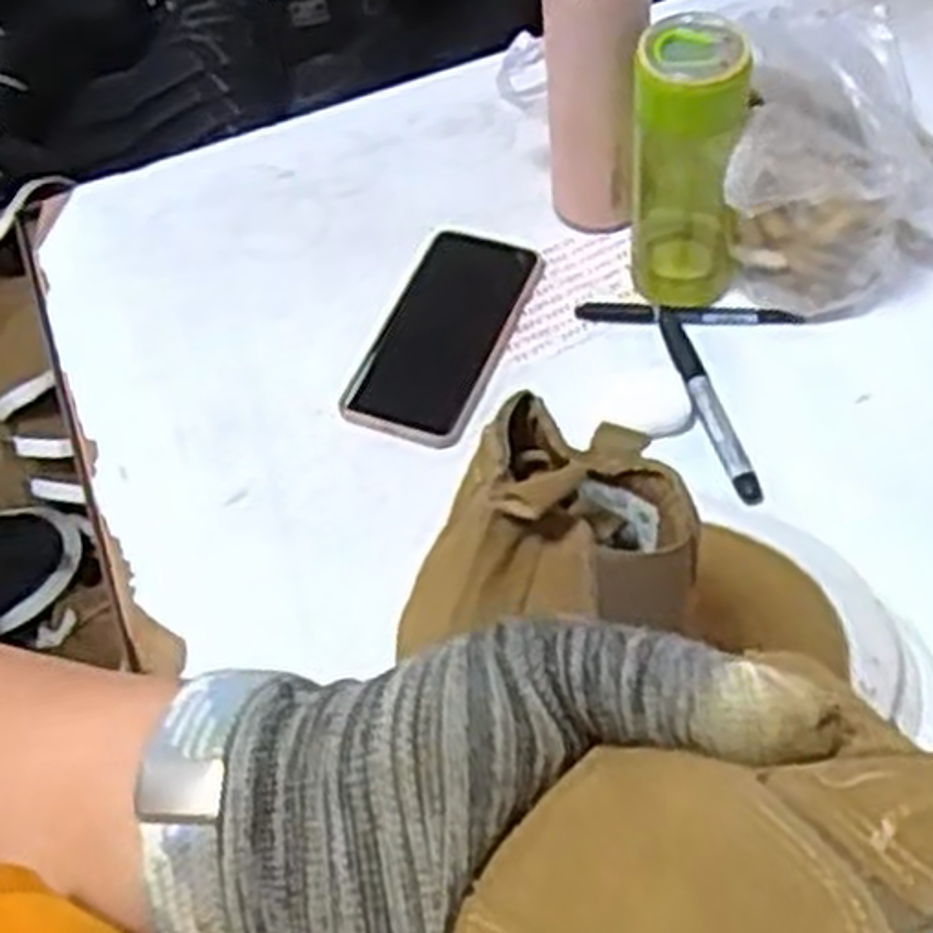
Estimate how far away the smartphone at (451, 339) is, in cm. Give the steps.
Edge pixels: (489, 238), (392, 435)
Actual span parallel to the image plane ~ 14.2 cm
Apparent span = sqrt((489 - 392)**2 + (435 - 238)**2) = 220 px
Focal length ~ 1350 px
Distance from the camera = focal length * actual span / apparent span = 1350 * 14.2 / 220 = 87.1 cm
